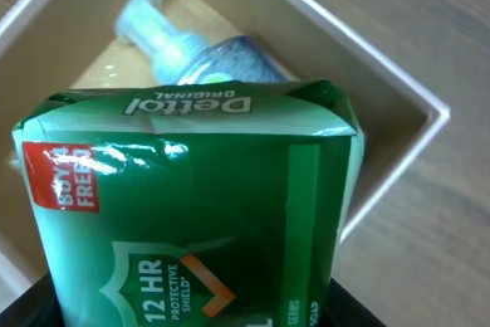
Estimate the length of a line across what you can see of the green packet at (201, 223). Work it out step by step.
Physical span: about 4.8 cm
Endpoints: (37, 223), (343, 223)
Span in the image = 343 - 37 = 306 px
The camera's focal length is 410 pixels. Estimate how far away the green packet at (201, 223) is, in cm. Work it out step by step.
Depth = focal length * physical span / span in the image = 410 * 4.8 / 306 = 6.4 cm
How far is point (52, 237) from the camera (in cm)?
6.7
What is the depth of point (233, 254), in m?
0.064
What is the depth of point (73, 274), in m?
0.069
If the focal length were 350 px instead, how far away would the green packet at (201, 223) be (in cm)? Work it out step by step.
Depth = focal length * physical span / span in the image = 350 * 4.8 / 306 = 5.5 cm
